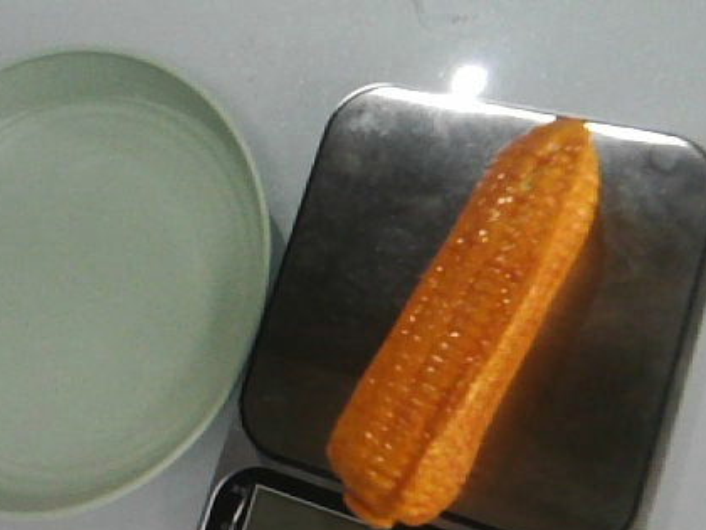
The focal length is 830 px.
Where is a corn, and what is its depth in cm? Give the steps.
Location: (417, 416)
Edge pixels: (366, 522), (567, 120)
Size in pixels = √((567 - 366)² + (522 - 120)²) = 449 px
Actual size ≈ 13.5 cm
Depth = focal length × actual size / size in pixels = 830 × 13.5 / 449 = 25.0 cm
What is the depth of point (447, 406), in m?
0.237
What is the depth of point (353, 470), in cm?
24.2
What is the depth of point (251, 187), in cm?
32.2
